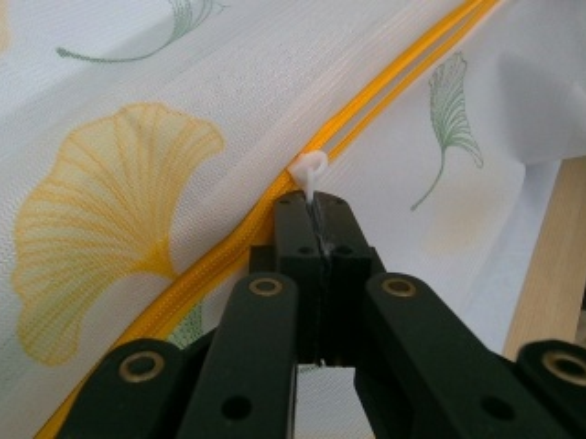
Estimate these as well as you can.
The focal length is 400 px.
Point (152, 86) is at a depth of 99 millimetres.
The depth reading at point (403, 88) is 172 millimetres.
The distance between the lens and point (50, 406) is 81 millimetres.
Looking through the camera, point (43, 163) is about 84 millimetres away.
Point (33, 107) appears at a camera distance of 104 millimetres.
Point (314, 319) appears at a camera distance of 82 millimetres.
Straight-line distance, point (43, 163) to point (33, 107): 31 millimetres.
